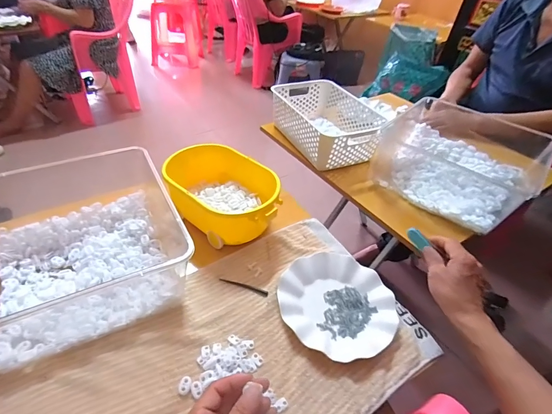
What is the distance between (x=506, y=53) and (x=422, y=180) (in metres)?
0.710

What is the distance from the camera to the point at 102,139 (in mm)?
1984

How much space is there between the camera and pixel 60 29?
1.669 metres

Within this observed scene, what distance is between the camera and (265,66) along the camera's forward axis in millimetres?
2456

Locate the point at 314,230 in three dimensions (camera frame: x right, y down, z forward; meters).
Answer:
(0.074, 0.048, 0.670)

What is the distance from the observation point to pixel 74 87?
5.780 ft

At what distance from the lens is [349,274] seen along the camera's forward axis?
0.581 metres

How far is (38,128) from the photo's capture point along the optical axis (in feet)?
6.204

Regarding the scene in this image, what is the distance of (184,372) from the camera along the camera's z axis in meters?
0.433

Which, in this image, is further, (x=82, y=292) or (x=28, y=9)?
(x=28, y=9)

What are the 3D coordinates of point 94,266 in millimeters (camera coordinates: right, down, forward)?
(-301, 98, 510)

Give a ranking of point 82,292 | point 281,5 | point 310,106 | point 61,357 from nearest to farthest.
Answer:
point 61,357 → point 82,292 → point 310,106 → point 281,5

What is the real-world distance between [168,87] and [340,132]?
189.7 centimetres

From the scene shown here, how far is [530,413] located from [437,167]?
22.11 inches

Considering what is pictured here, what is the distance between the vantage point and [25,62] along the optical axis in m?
1.568

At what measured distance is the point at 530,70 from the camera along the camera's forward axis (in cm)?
112.1

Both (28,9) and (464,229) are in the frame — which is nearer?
(464,229)

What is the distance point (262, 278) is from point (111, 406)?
0.928 feet

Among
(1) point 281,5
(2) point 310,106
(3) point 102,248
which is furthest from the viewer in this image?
(1) point 281,5

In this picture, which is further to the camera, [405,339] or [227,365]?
[405,339]

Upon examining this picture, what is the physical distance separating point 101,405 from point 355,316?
0.377 meters

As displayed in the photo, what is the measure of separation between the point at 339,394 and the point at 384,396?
6.4 cm

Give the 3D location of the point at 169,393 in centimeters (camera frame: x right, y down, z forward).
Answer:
(-14.1, 24.4, 41.2)
